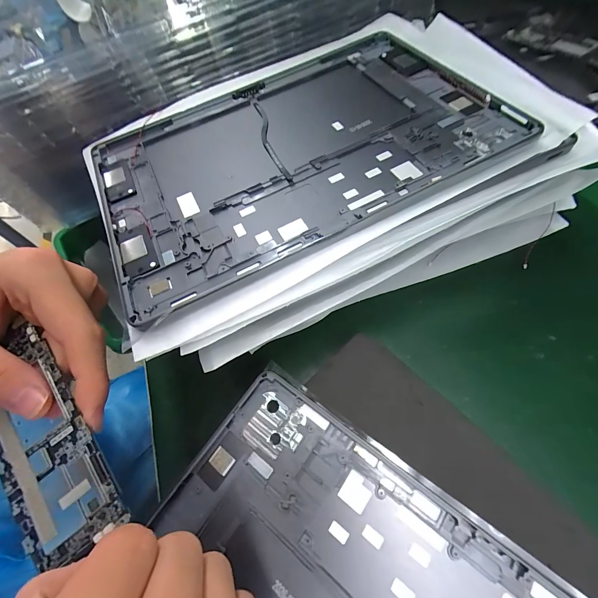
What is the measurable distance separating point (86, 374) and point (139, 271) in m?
0.06

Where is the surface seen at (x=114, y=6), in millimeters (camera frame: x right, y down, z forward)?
(-174, -276, 279)

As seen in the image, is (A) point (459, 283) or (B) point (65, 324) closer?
(B) point (65, 324)

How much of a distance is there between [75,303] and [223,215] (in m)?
0.09

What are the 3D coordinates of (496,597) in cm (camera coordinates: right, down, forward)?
(8.7, 13.1, 12.9)

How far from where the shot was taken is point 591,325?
207 millimetres

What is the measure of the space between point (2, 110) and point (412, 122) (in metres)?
0.30

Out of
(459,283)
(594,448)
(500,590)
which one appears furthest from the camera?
(459,283)

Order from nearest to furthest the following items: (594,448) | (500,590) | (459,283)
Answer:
(500,590)
(594,448)
(459,283)

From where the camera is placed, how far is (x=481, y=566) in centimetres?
13.4

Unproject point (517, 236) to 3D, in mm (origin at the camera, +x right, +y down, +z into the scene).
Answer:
(171, -49, 231)

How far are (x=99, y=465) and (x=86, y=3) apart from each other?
1.252ft

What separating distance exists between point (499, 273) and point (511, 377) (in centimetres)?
8.5

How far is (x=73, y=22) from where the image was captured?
0.27 meters

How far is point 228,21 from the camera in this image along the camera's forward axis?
0.750 ft

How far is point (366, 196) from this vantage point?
17.2cm

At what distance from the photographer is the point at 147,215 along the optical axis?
7.33 inches

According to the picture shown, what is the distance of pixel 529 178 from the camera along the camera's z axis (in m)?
0.18

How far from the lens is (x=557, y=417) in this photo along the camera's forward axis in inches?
7.12

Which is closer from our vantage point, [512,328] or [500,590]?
[500,590]

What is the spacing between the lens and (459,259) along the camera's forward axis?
22.7cm

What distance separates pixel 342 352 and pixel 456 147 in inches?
5.79

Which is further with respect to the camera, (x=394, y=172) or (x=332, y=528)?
(x=394, y=172)
